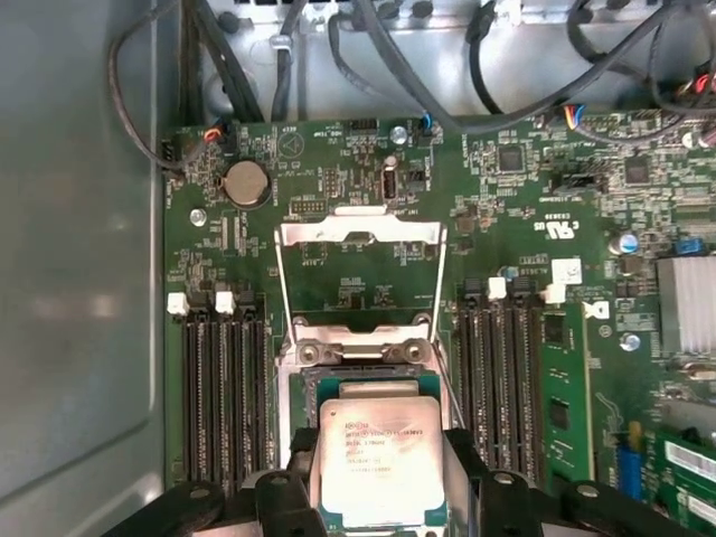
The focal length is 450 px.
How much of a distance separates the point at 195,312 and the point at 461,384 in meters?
0.12

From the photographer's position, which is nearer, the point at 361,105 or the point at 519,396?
the point at 519,396

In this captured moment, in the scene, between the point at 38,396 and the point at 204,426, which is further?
the point at 204,426

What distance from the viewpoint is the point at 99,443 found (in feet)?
0.51

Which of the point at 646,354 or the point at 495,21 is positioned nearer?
the point at 646,354

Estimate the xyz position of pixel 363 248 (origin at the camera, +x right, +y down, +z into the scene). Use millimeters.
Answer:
(4, -11, 204)

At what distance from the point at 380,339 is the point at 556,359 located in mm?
73

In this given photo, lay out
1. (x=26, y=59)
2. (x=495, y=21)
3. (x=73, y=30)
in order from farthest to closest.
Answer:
(x=495, y=21) → (x=73, y=30) → (x=26, y=59)

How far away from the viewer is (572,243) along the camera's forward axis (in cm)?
20.2

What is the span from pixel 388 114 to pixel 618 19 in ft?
0.43

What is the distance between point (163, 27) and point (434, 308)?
18.4 centimetres

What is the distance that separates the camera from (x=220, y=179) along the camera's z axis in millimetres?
200

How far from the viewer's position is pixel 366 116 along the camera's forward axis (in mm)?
222

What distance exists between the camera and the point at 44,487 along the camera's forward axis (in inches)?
5.08

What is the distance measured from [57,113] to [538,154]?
0.628ft

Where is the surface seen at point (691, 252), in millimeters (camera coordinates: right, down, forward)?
(151, -10, 198)

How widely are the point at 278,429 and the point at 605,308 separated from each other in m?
0.16

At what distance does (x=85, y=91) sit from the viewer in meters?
0.15

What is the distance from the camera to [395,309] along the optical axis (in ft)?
0.66

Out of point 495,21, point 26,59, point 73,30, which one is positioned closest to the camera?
point 26,59

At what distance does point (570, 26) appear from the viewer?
7.81 inches

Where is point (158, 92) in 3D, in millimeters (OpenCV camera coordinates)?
(-92, -85, 207)

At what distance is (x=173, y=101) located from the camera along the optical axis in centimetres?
21.8
